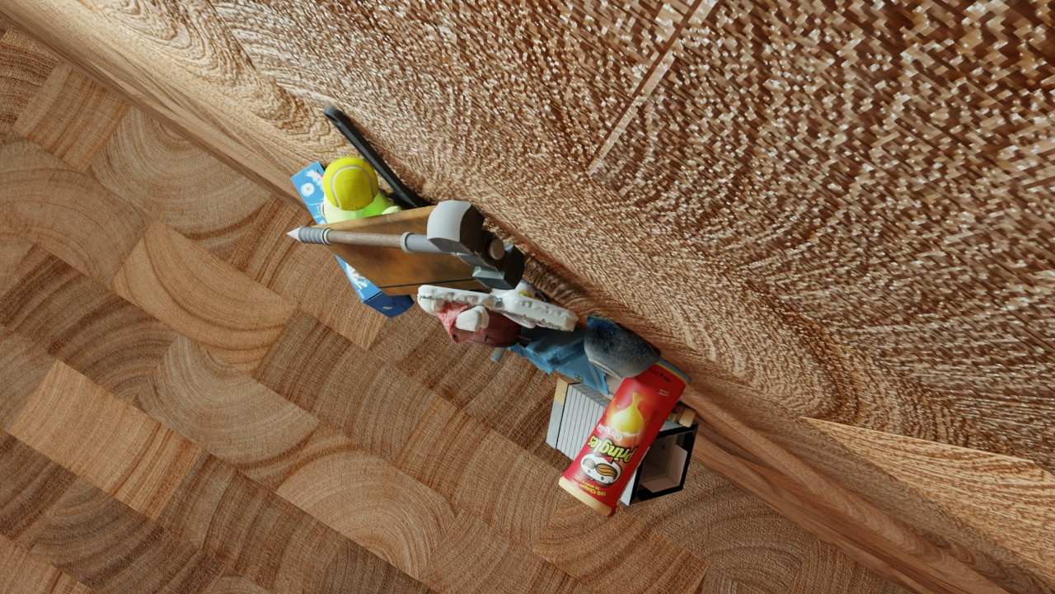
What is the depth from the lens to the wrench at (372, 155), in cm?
84.8
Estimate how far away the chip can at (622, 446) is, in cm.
102.7
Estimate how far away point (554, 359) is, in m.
1.207
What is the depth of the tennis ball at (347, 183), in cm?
90.7
